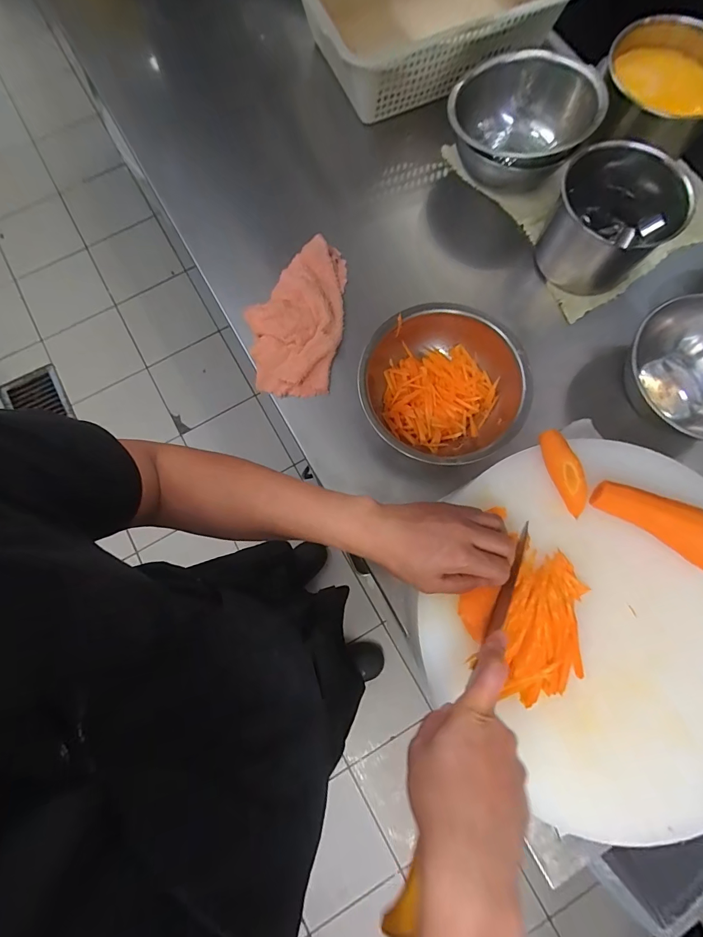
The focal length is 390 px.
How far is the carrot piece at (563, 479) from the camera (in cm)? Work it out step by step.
Endpoints: (543, 432), (583, 511)
Real size ≈ 9.0 cm
Apparent size = √((583 - 543)² + (511 - 432)²) = 89 px
Depth = focal length · real size / apparent size = 390 · 9.0 / 89 = 39.4 cm
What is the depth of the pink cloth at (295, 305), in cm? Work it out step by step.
Endpoints: (318, 234), (306, 397)
Real size ≈ 23.1 cm
Apparent size = √((318 - 306)² + (397 - 234)²) = 163 px
Depth = focal length · real size / apparent size = 390 · 23.1 / 163 = 55.3 cm
